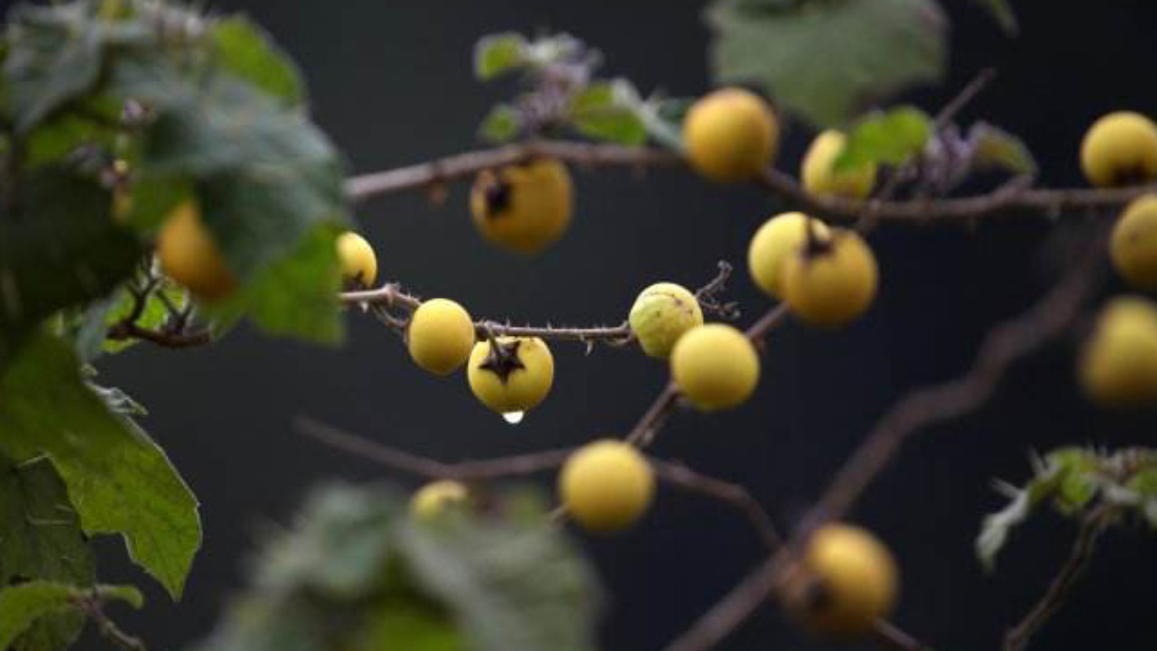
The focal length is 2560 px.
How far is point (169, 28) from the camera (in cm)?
65.0
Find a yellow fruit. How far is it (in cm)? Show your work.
Position in the image: (845, 583)
Edges: (819, 632), (868, 532)
Size in pixels = √((868 − 819)² + (632 − 532)²) = 111 px
Physical size ≈ 2.6 cm
Distance from the camera = focal length × physical size ÷ size in pixels = 2560 × 2.6 ÷ 111 = 60.0 cm
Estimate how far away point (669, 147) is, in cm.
66.2
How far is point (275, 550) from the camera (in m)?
0.611
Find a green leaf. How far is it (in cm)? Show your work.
Position in the image: (886, 138)
Edges: (832, 165), (931, 120)
Size in pixels = √((931 − 832)² + (165 − 120)²) = 109 px
Physical size ≈ 2.8 cm
Distance from the camera = focal length × physical size ÷ size in pixels = 2560 × 2.8 ÷ 109 = 65.8 cm
